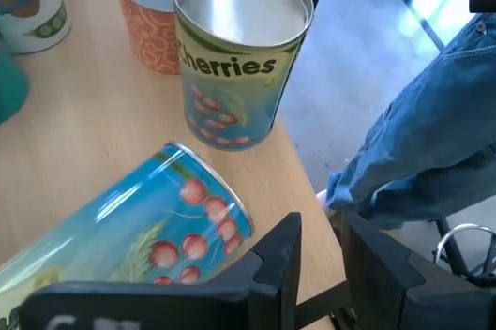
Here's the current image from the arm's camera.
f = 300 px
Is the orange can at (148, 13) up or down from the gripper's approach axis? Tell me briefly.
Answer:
Move up.
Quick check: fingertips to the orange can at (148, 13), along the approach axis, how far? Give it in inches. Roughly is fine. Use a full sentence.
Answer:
In the gripper's forward direction, the gap from the tips to the orange can at (148, 13) measures 4 in.
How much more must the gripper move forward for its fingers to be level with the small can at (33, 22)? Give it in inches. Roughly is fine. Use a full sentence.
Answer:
The gripper's remaining advance to be level with the small can at (33, 22) is 5 in.
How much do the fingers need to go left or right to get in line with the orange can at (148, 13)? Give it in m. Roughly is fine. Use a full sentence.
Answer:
The side-to-side move that centers the gripper on the orange can at (148, 13) is 0.10 m to the left.
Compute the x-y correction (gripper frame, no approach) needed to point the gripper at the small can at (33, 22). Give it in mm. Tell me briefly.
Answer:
Shift 176 mm to the left and 79 mm up.
